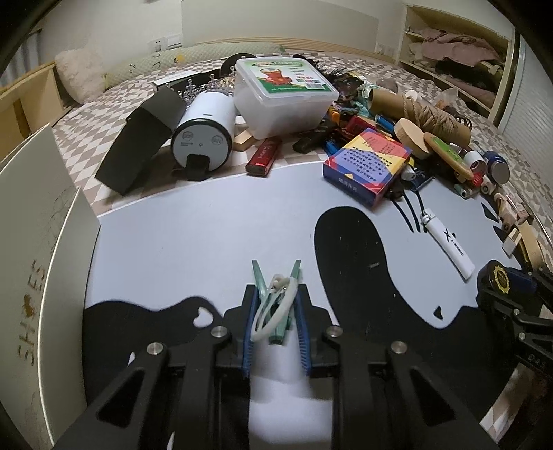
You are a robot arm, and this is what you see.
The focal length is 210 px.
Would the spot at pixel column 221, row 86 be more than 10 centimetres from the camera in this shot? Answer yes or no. yes
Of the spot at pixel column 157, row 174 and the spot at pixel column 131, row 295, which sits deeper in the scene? the spot at pixel column 157, row 174
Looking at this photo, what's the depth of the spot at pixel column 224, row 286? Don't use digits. thirteen centimetres
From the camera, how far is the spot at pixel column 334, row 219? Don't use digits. seventeen centimetres
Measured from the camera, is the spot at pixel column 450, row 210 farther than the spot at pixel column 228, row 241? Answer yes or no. yes
